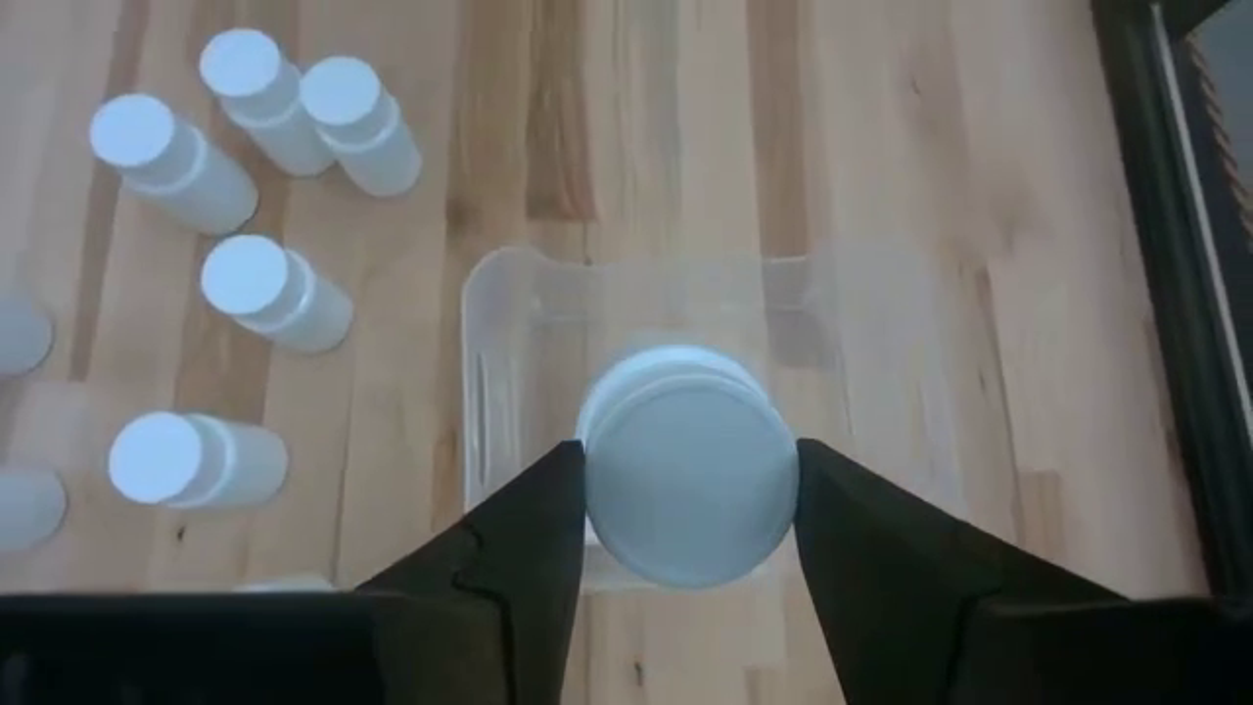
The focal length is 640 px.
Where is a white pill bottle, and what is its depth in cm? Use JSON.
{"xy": [688, 488], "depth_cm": 10.3}
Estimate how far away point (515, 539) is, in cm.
7.0
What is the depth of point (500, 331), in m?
0.34
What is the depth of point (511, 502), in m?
0.08
